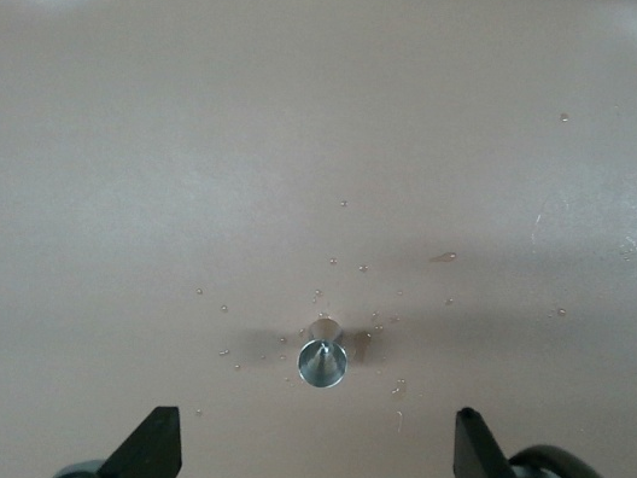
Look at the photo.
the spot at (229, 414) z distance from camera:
57.0 centimetres
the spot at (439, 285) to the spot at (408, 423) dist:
17.5 centimetres
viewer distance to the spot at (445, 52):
55.1 centimetres
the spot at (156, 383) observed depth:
57.2 centimetres
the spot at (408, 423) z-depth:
56.4 centimetres
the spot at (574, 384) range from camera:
55.7 centimetres
